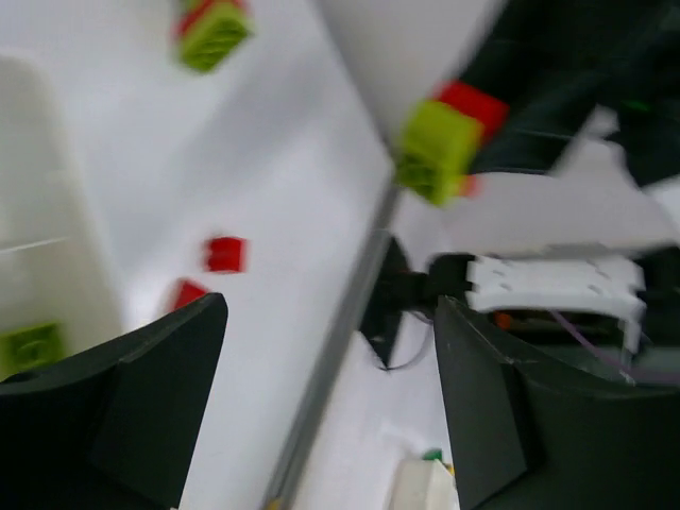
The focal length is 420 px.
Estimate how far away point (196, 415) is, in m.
0.123
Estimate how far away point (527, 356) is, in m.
0.089
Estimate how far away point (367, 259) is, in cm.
65.8
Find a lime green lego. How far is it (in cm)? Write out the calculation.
Location: (440, 138)
Endpoints: (416, 192), (456, 112)
Apparent size = √((456 - 416)² + (192 - 112)²) = 89 px
Real size ≈ 4.5 cm
Distance = focal length × real size / apparent size = 420 × 4.5 / 89 = 21.2 cm
